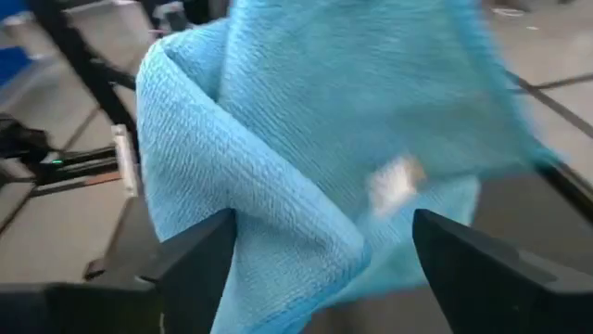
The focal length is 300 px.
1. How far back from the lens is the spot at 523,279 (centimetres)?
6.1
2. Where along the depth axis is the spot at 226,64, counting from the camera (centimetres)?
11.4
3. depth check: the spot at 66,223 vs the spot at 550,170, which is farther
spot at 66,223
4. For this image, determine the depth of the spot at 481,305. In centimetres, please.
7.2
